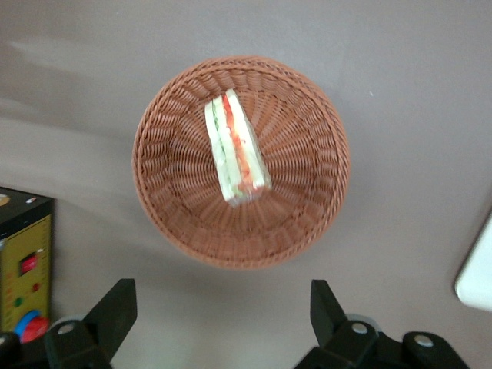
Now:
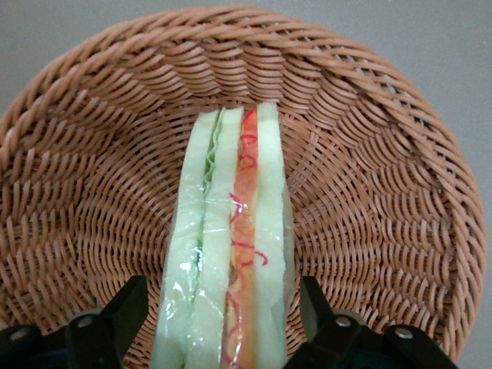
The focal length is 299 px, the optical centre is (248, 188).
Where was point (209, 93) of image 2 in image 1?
[205, 96]
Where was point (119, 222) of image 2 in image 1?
[188, 168]
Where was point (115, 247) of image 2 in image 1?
[191, 180]
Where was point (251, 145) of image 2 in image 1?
[228, 108]
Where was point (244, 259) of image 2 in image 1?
[238, 143]
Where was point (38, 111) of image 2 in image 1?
[147, 127]
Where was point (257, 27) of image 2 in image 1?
[214, 64]
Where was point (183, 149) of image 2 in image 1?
[204, 124]
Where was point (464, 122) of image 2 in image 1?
[321, 62]
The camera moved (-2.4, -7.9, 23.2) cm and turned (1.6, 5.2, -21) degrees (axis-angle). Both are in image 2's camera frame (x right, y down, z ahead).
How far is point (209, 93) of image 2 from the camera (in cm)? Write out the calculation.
Match in image 1: (205, 96)
Lens distortion: small
With the camera's turn undone = (205, 96) rotated by (-1.6, -5.2, 21) degrees = (213, 90)
Shift in x = 213 - 209 = 4 px, too small to triangulate
Depth ≈ 17.7 cm
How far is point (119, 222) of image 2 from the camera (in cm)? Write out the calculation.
Match in image 1: (188, 168)
Lens distortion: small
With the camera's turn undone = (188, 168) rotated by (-1.6, -5.2, 21) degrees = (170, 150)
Shift in y = 150 - 222 = -72 px
Pixels from centre = 150 - 188 = -38 px
Depth = (focal length × move down - pixels from centre × move ahead) / shift = (299 × (-7.9) - (-38) × 23.2) / (-72) = (-2362.1 - (-881.6)) / (-72) = -1480.5 / (-72) = 20.6 cm
